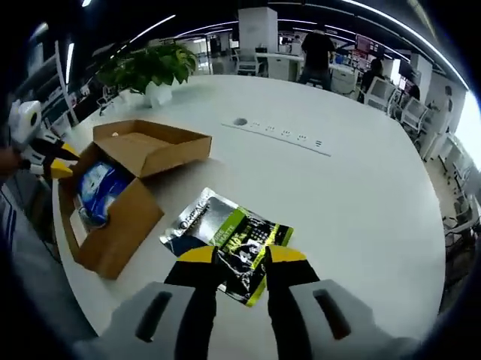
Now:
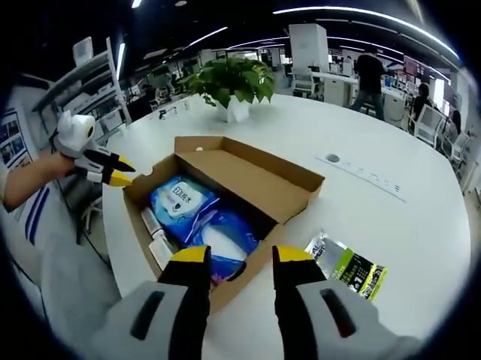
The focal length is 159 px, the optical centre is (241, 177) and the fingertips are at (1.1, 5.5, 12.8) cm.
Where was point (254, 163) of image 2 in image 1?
[157, 137]
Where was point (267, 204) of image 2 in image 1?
[133, 164]
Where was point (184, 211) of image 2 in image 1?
[95, 187]
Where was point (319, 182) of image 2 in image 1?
[196, 138]
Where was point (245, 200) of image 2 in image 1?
[121, 165]
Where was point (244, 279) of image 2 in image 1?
[119, 231]
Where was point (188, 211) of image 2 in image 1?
[97, 186]
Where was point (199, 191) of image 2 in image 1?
[106, 169]
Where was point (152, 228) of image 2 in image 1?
[78, 208]
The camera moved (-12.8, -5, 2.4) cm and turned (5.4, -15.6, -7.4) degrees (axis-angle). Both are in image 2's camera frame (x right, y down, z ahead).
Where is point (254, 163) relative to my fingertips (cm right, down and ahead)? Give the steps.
In image 1: (157, 137)
Lens distortion: too large to triangulate
Estimated depth ~ 38.1 cm
Right of the camera ~ 3.2 cm
Down from the camera ~ -3.5 cm
Offset = (right, down, depth) - fingertips = (3.2, -3.5, 38.1) - (1.1, 5.5, 12.8) = (2.1, -9.0, 25.3) cm
Would closing now pinch that exact spot? no
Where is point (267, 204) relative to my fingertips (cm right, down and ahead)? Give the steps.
In image 1: (133, 164)
Lens distortion: too large to triangulate
Estimated depth ~ 21.4 cm
Right of the camera = (x - centre x) * depth / focal length = (267 - 241) * 21.4 / 159 = 3.5 cm
Down from the camera = (y - centre y) * depth / focal length = (204 - 177) * 21.4 / 159 = 3.6 cm
Offset = (right, down, depth) - fingertips = (3.5, 3.6, 21.4) - (1.1, 5.5, 12.8) = (2.4, -1.9, 8.6) cm
Would closing now pinch that exact spot? no
